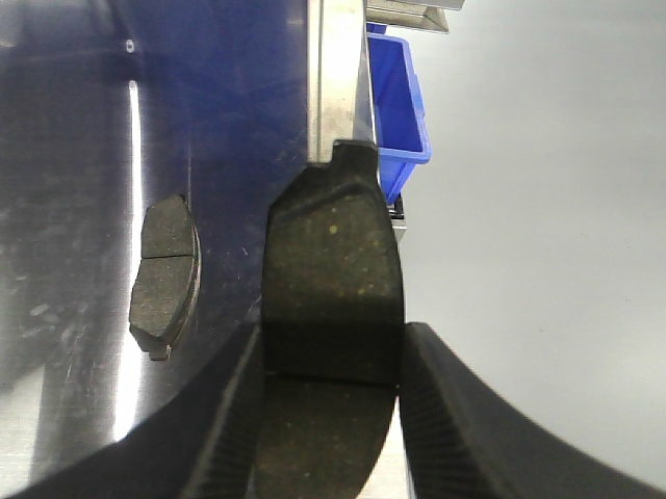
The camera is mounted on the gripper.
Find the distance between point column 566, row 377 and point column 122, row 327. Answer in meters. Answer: 1.137 meters
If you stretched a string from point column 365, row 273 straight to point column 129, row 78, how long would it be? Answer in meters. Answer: 0.386 meters
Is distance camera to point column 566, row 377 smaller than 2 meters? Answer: Yes
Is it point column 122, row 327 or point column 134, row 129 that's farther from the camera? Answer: Point column 134, row 129
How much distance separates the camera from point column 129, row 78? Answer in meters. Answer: 0.437 meters
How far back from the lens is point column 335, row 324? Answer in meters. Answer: 0.125 meters
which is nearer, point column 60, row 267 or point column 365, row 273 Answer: Point column 365, row 273
